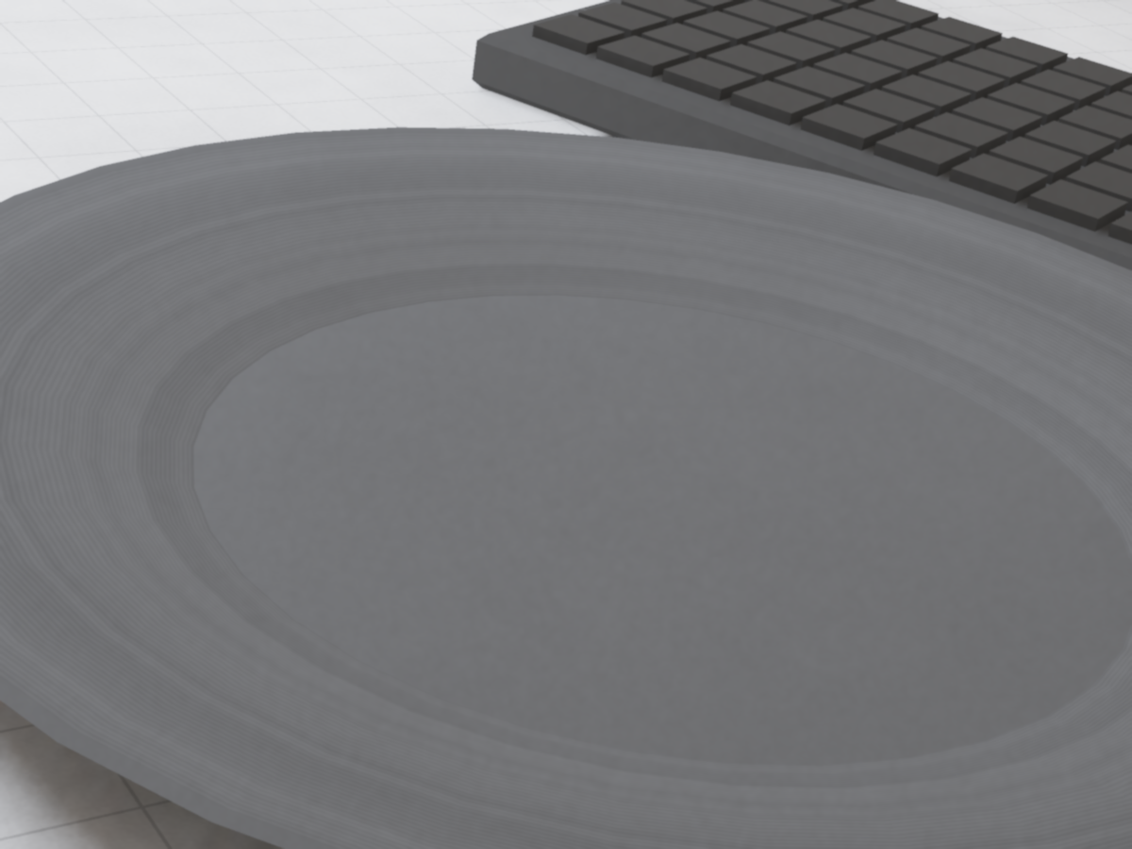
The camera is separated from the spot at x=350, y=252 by 44.1 cm.
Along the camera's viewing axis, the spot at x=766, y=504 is 38.2 cm out.
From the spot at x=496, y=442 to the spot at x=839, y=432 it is 6.4 cm.
